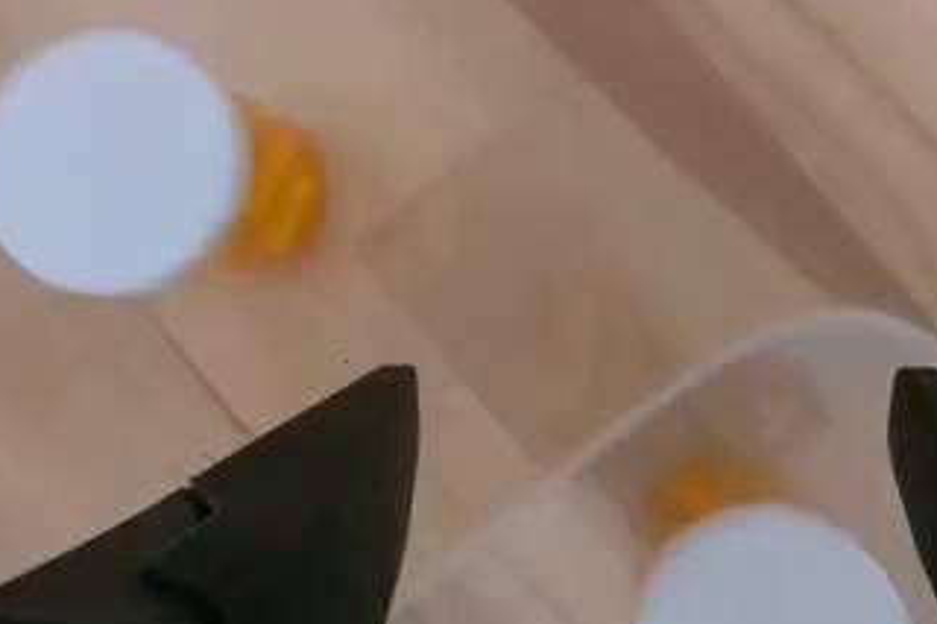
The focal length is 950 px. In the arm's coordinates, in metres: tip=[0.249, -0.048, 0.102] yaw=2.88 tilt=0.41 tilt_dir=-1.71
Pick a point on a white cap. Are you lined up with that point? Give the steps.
White cap: at (109, 130)
Where the gripper would land: (646, 341)
Offset right in the picture ≈ -0.091 m
Offset up in the picture ≈ 0.039 m
Picture right, in the arm's axes = (cos(yaw), sin(yaw)) = (cos(2.88), sin(2.88)) = (-0.966, 0.259)
Picture up, in the arm's axes = (-sin(yaw), cos(yaw)) = (-0.259, -0.966)
Move = offset right × picture right + offset up × picture up = -0.091 × (-0.966, 0.259) + 0.039 × (-0.259, -0.966) = (0.078, -0.061) m
New position = tip + move = (0.249, -0.048) + (0.078, -0.061) = (0.327, -0.109) m
Length of the move = √(0.078² + (-0.061)²) = 0.099 m
Lined up (within 0.02 m)? 0.099 ≥ 0.02, so no
